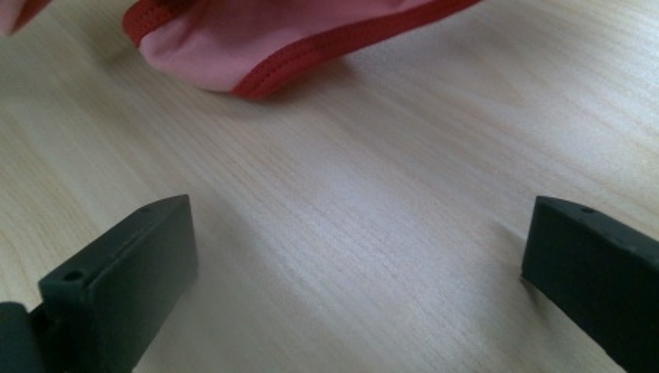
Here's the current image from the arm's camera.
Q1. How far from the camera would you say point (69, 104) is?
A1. 12.2 cm.

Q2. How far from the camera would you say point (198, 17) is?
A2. 11.5 cm.

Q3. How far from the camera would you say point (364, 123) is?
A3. 11.9 cm.

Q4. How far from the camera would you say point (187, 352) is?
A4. 8.6 cm.

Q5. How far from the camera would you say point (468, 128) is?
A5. 11.8 cm.

